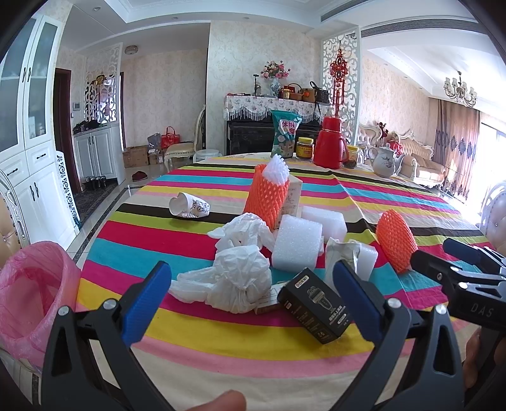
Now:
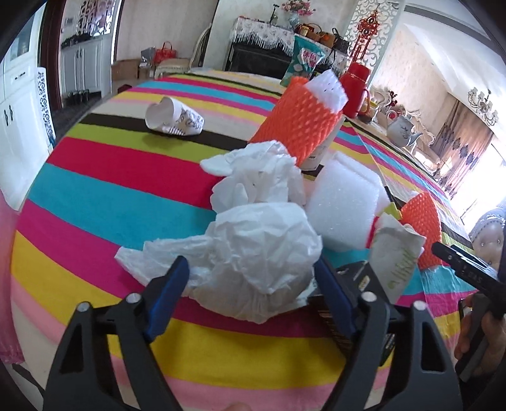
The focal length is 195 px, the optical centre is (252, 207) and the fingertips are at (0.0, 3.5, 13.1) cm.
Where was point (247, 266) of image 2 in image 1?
[231, 276]
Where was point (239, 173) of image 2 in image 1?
[228, 235]
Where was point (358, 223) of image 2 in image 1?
[307, 249]
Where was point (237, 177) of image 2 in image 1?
[227, 237]
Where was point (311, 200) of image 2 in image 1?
[275, 242]
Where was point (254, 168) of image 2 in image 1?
[236, 230]
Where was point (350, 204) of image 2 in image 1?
[299, 239]
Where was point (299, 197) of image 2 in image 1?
[270, 243]
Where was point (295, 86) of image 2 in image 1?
[256, 173]
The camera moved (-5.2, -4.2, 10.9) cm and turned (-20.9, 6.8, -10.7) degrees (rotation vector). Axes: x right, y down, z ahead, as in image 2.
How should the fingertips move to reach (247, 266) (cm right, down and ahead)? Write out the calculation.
Match in image 1: (231, 276)
Lens distortion: small
Corrected for the turn = (231, 276) rotated by (20.9, -6.8, 10.7) degrees = (203, 196)
Shift in y = 196 - 266 = -70 px
Pixels from centre = 196 - 207 = -11 px
Depth = (focal length · move down - pixels from centre · move ahead) / shift = (195 · (-4.2) - (-11) · 10.9) / (-70) = (-819 - (-119.9)) / (-70) = -699.1 / (-70) = 10.0 cm
Right of the camera = (x - centre x) · depth / focal length = (247 - 252) · 10.0 / 195 = -0.3 cm
Down from the camera = (y - centre y) · depth / focal length = (266 - 207) · 10.0 / 195 = 3.0 cm
Offset = (right, down, depth) - fingertips = (-0.3, 3.0, 10.0) - (0.0, 3.5, 13.1) = (-0.3, -0.5, -3.1) cm
Is that point where the fingertips would close? maybe
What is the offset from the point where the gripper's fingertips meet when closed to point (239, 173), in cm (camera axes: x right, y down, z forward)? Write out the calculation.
Match in image 1: (228, 235)
Lens distortion: small
Corrected for the turn = (228, 235) rotated by (20.9, -6.8, 10.7) degrees = (205, 156)
Shift in x = 205 - 239 = -34 px
Pixels from centre = 205 - 252 = -47 px
Depth = (focal length · move right - pixels from centre · move ahead) / shift = (195 · (-5.2) - (-47) · 10.9) / (-34) = (-1014 - (-512.3)) / (-34) = -501.7 / (-34) = 14.8 cm
Right of the camera = (x - centre x) · depth / focal length = (239 - 252) · 14.8 / 195 = -1.0 cm
Down from the camera = (y - centre y) · depth / focal length = (173 - 207) · 14.8 / 195 = -2.6 cm
Offset = (right, down, depth) - fingertips = (-1.0, -2.6, 14.8) - (0.0, 3.5, 13.1) = (-1.0, -6.1, 1.7) cm
Is that point where the fingertips would close? no
